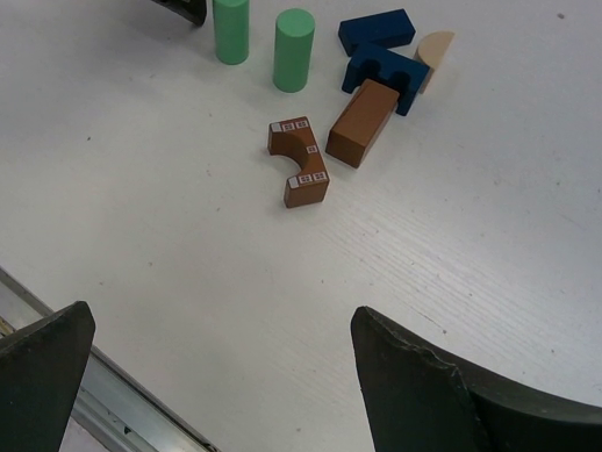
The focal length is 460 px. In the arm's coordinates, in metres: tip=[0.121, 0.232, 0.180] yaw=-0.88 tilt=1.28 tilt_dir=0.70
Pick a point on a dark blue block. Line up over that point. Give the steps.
Dark blue block: at (391, 28)
Going straight down, the gripper lands at: (241, 389)
Offset right in the picture ≈ 0.130 m
Offset up in the picture ≈ 0.301 m
Picture right, in the arm's axes = (cos(yaw), sin(yaw)) = (cos(-0.88), sin(-0.88)) = (0.637, -0.771)
Picture up, in the arm's axes = (-sin(yaw), cos(yaw)) = (0.771, 0.637)
Move = offset right * picture right + offset up * picture up = 0.130 * (0.637, -0.771) + 0.301 * (0.771, 0.637) = (0.315, 0.092) m
New position = tip + move = (0.121, 0.232) + (0.315, 0.092) = (0.436, 0.324) m
Length of the move = sqrt(0.315^2 + 0.092^2) = 0.328 m
Lined up before the move (within 0.02 m)? 0.328 >= 0.02, so no
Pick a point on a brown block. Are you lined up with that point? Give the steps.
Brown block: at (292, 141)
Going straight down, the gripper lands at: (241, 389)
Offset right in the picture ≈ 0.039 m
Offset up in the picture ≈ 0.179 m
Picture right, in the arm's axes = (cos(yaw), sin(yaw)) = (cos(-0.88), sin(-0.88)) = (0.637, -0.771)
Picture up, in the arm's axes = (-sin(yaw), cos(yaw)) = (0.771, 0.637)
Move = offset right * picture right + offset up * picture up = 0.039 * (0.637, -0.771) + 0.179 * (0.771, 0.637) = (0.163, 0.084) m
New position = tip + move = (0.121, 0.232) + (0.163, 0.084) = (0.284, 0.316) m
Length of the move = sqrt(0.163^2 + 0.084^2) = 0.183 m
Lined up (within 0.02 m)? 0.183 >= 0.02, so no
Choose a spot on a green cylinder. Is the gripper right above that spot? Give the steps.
Green cylinder: at (294, 22)
Going straight down, the gripper lands at: (241, 389)
Offset right in the picture ≈ 0.041 m
Offset up in the picture ≈ 0.257 m
Picture right, in the arm's axes = (cos(yaw), sin(yaw)) = (cos(-0.88), sin(-0.88)) = (0.637, -0.771)
Picture up, in the arm's axes = (-sin(yaw), cos(yaw)) = (0.771, 0.637)
Move = offset right * picture right + offset up * picture up = 0.041 * (0.637, -0.771) + 0.257 * (0.771, 0.637) = (0.224, 0.132) m
New position = tip + move = (0.121, 0.232) + (0.224, 0.132) = (0.345, 0.364) m
Length of the move = sqrt(0.224^2 + 0.132^2) = 0.260 m
Lined up (within 0.02 m)? 0.260 >= 0.02, so no
